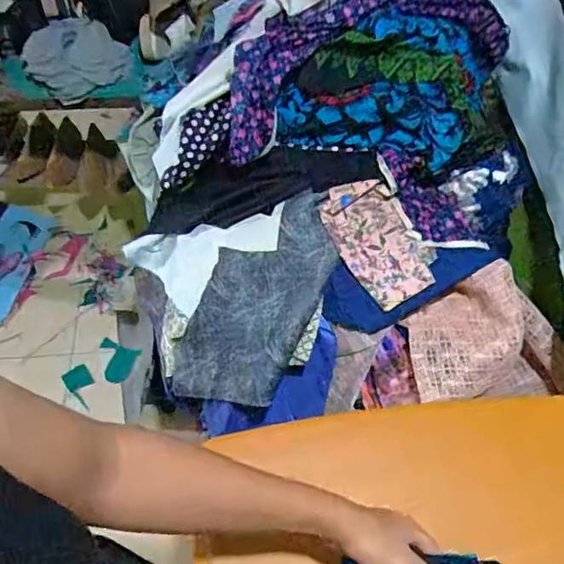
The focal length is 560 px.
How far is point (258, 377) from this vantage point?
0.827 m

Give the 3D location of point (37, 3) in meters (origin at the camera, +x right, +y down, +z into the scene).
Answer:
(-0.528, -0.599, 1.199)

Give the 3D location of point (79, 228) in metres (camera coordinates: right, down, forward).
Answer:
(-0.667, -0.176, 1.834)

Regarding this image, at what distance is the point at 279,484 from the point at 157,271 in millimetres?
569

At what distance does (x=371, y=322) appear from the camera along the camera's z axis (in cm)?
85.5

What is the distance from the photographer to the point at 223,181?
0.896 meters

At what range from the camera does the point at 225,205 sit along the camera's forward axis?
3.026 feet

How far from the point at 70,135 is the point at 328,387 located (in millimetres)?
1122

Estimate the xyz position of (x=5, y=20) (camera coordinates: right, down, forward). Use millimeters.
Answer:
(-619, -586, 1245)

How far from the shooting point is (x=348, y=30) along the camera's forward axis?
0.844 m

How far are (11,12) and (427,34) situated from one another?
923 mm

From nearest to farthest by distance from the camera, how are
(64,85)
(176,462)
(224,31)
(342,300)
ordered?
(176,462), (342,300), (224,31), (64,85)

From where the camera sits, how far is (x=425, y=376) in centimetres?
86.3

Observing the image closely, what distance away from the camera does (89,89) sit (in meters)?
1.120

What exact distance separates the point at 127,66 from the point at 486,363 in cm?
88.5

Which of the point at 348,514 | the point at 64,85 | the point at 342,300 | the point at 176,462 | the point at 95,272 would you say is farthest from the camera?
the point at 95,272

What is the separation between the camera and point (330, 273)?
0.857 metres

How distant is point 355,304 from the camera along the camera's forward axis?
0.849 meters

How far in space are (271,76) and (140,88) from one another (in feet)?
1.292

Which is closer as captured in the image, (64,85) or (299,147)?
(299,147)

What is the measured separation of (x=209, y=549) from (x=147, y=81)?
0.871 meters

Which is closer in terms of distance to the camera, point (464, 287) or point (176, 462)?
point (176, 462)

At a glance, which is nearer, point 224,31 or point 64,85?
point 224,31
